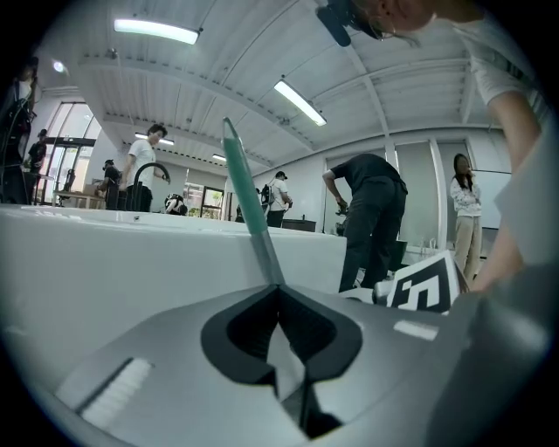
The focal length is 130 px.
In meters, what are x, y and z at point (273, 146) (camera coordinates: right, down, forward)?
(-0.152, -2.352, 3.639)

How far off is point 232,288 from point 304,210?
3.71 m

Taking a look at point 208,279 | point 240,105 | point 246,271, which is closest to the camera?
point 208,279

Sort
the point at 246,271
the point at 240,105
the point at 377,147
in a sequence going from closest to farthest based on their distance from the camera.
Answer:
the point at 246,271
the point at 240,105
the point at 377,147

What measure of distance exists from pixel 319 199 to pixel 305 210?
0.52 m

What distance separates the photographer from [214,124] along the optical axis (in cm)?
265.6

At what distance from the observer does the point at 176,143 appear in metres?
3.25

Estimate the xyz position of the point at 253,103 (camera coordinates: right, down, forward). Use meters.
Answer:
(-0.487, -2.347, 2.011)

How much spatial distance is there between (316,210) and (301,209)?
486 mm

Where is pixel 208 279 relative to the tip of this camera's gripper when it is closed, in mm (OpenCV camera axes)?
(-76, 0, 3)

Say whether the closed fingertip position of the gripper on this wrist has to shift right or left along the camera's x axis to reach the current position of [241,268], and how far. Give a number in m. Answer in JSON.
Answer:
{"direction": "left", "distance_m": 0.048}

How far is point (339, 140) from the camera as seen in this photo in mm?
2778

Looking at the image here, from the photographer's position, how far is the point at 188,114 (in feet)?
7.20

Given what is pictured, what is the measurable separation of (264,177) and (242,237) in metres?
5.27

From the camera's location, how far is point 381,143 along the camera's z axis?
2.24 meters

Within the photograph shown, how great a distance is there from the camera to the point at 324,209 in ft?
11.09

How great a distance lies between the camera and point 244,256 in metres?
0.14

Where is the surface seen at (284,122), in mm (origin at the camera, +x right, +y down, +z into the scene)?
(105, -1964, 2183)

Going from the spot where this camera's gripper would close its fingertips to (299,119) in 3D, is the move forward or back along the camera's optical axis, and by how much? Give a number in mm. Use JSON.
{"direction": "forward", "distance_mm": 2305}

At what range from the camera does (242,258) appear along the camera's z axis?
0.14m

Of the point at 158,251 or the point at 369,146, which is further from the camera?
the point at 369,146

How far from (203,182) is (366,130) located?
5.27 m

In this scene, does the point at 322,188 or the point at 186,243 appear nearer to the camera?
the point at 186,243

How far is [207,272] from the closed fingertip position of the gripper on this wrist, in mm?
76

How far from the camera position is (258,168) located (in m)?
4.70

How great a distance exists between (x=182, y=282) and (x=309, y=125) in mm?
3466

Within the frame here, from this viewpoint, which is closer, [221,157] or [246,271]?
[246,271]
